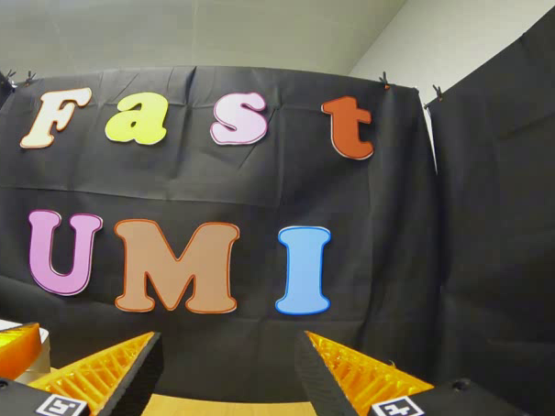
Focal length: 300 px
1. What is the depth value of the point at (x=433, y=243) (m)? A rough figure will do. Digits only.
0.90
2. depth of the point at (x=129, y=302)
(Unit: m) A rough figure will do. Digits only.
0.71
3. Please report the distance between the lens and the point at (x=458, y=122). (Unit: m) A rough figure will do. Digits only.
1.00
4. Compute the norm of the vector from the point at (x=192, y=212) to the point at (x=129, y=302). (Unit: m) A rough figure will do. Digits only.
0.34
